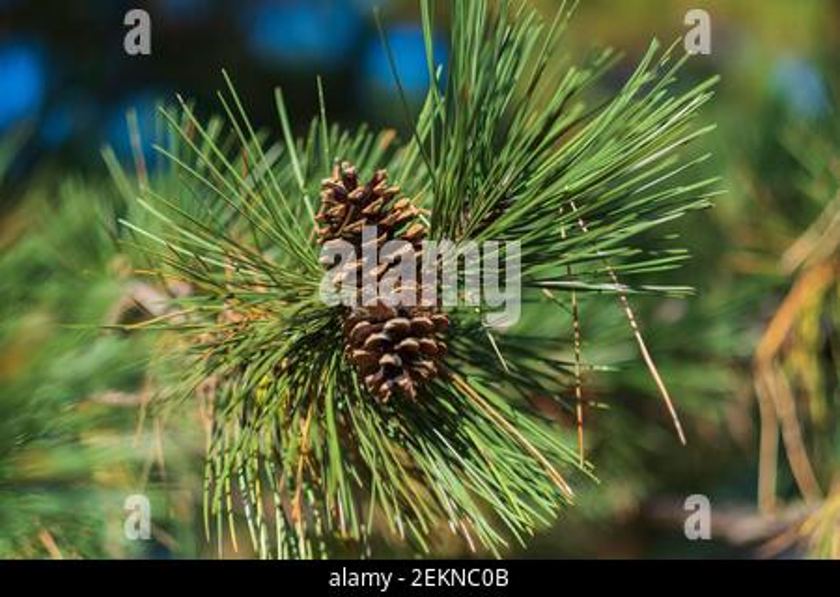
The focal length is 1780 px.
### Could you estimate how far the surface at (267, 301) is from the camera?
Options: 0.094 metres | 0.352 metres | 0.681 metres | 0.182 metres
0.681 metres

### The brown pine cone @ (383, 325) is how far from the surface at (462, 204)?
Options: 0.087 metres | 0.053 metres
0.053 metres

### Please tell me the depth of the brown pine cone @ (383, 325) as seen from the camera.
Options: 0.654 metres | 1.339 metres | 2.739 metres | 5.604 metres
0.654 metres

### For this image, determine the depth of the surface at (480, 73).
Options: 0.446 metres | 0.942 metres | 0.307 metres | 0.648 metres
0.648 metres

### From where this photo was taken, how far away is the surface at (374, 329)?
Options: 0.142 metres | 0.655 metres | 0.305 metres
0.655 metres

